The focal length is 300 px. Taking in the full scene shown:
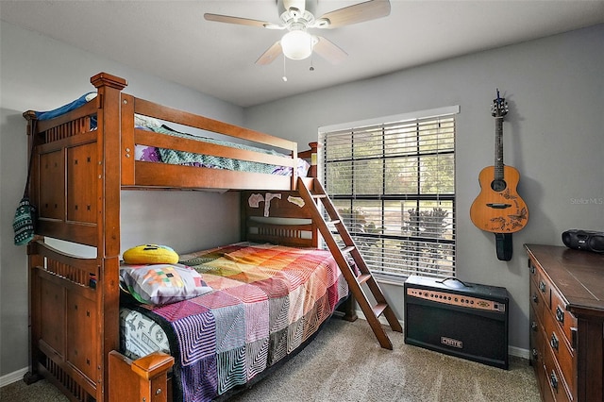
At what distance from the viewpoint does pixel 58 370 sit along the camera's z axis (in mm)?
1932

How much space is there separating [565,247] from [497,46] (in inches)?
65.3

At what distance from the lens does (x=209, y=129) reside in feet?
6.35

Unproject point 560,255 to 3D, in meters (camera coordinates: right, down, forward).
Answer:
(1.67, 0.35, 1.94)

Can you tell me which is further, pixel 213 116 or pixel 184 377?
pixel 213 116

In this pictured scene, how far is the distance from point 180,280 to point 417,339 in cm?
200

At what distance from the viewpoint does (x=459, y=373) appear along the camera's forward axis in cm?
216

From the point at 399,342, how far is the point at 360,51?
252 centimetres

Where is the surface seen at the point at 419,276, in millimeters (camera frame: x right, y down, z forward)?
(1090, 705, 2787)

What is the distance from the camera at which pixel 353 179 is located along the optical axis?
329 cm

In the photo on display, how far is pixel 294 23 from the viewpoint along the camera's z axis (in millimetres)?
1794

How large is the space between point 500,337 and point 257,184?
2.14 m

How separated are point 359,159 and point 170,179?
208 cm

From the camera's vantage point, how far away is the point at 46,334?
202cm

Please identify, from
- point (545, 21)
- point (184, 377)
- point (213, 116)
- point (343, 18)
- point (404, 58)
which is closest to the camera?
point (184, 377)

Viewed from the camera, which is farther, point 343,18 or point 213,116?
point 213,116

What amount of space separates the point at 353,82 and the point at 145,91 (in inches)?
82.4

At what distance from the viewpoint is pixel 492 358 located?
2.24m

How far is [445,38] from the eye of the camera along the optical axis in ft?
7.63

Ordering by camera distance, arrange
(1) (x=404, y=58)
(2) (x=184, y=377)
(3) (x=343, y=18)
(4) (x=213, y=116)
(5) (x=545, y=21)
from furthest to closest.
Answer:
(4) (x=213, y=116) → (1) (x=404, y=58) → (5) (x=545, y=21) → (3) (x=343, y=18) → (2) (x=184, y=377)

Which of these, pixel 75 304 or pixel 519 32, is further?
pixel 519 32

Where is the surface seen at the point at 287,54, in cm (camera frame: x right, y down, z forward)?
(-9, -89, 182)

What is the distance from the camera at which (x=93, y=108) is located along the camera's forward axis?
1.47 m
